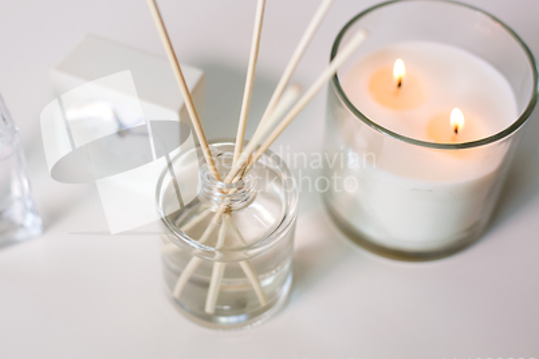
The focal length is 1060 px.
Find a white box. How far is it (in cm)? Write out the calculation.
Pixel: (141, 71)
Edge pixels: (65, 58), (203, 98)
Size in the image = √((203 - 65)² + (98 - 58)²) = 144 px
True size ≈ 7.5 cm
Depth = focal length × true size / size in the image = 1060 × 7.5 / 144 = 55.2 cm
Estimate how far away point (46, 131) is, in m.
0.593
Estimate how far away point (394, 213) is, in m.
0.518
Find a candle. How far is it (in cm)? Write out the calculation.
Pixel: (427, 117)
Edge pixels: (400, 245), (445, 44)
Size in the image = √((445 - 400)² + (245 - 44)²) = 206 px
True size ≈ 10.2 cm
Depth = focal length × true size / size in the image = 1060 × 10.2 / 206 = 52.5 cm
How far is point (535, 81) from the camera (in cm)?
50.5
